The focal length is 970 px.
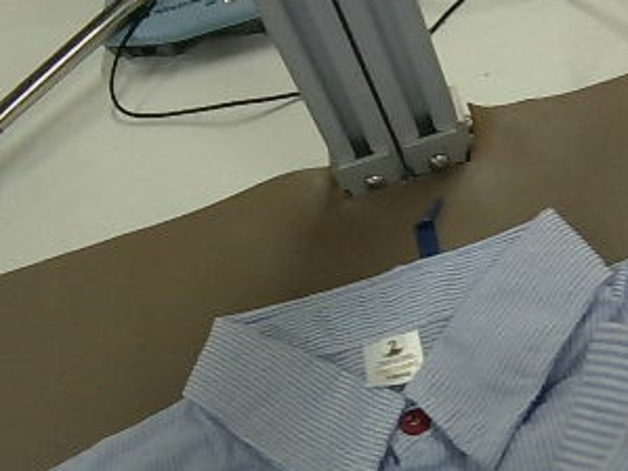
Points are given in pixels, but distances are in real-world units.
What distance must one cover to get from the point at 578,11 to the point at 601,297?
34.1 cm

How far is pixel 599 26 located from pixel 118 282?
367 mm

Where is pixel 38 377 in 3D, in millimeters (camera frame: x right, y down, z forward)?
(-135, 70, 488)

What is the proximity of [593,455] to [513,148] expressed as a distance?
0.256 metres

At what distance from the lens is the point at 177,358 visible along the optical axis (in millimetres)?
463

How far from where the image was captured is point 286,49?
41.3cm

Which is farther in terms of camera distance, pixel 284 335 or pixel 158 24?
pixel 158 24

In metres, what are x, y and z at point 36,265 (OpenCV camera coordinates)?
(-0.151, 0.017, 0.539)

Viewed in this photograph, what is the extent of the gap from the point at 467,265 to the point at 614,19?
0.992 ft

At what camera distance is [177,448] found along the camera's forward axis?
1.391 ft

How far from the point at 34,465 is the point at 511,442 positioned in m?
0.223

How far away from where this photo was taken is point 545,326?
15.10 inches

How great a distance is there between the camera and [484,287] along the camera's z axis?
0.407 m

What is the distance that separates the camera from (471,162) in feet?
1.524

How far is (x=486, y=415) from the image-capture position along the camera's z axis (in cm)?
37.5

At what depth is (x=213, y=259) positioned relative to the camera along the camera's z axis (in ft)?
1.620

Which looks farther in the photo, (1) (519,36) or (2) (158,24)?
(2) (158,24)

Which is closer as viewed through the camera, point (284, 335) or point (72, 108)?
point (284, 335)

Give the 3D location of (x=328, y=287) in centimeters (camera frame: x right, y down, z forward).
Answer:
(0.7, 2.4, 45.6)

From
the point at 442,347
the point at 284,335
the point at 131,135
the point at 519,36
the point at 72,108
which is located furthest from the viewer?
the point at 72,108

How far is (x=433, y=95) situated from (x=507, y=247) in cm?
7.6

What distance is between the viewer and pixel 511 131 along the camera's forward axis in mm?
468

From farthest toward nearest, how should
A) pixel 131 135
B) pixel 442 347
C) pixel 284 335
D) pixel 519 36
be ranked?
pixel 131 135
pixel 519 36
pixel 284 335
pixel 442 347
